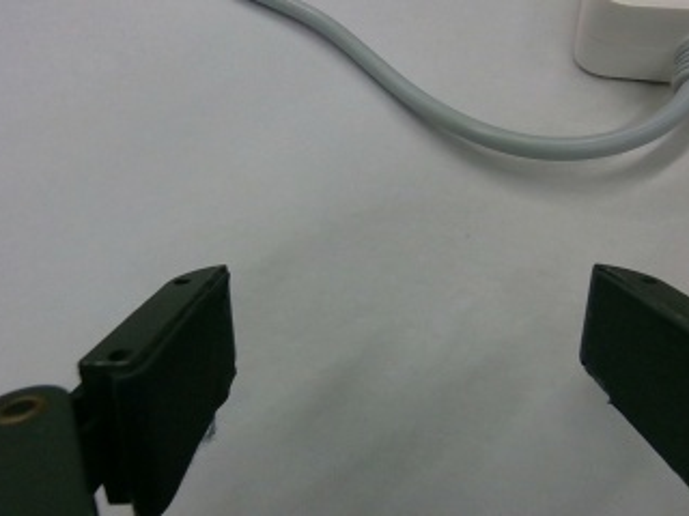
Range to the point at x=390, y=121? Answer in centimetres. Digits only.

17.3

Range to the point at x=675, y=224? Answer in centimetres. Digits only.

13.2

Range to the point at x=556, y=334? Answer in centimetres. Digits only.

12.4

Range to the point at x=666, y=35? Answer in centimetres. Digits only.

14.1

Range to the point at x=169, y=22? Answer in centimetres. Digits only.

23.2

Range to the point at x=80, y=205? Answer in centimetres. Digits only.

18.1

